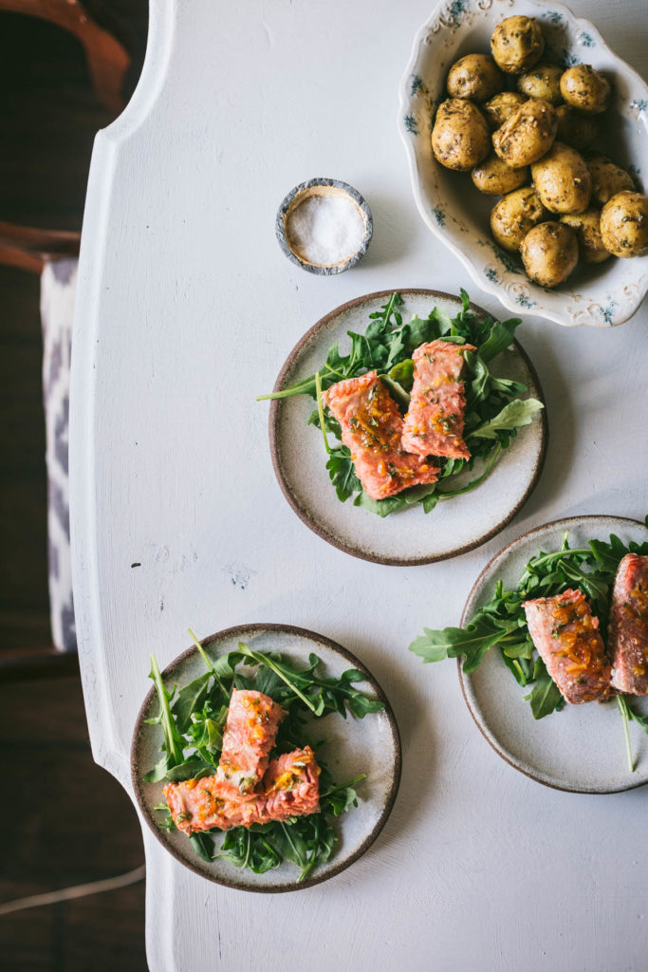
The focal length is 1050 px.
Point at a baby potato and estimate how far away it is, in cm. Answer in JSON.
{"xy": [459, 135], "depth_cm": 78.3}
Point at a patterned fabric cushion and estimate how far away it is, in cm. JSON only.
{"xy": [58, 440], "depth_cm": 90.4}
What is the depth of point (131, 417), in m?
0.885
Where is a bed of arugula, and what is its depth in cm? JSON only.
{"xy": [398, 377], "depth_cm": 84.0}
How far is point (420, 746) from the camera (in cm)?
88.1
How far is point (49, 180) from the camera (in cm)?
109.6
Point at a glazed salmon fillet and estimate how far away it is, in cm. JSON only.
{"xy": [258, 808], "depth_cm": 81.9}
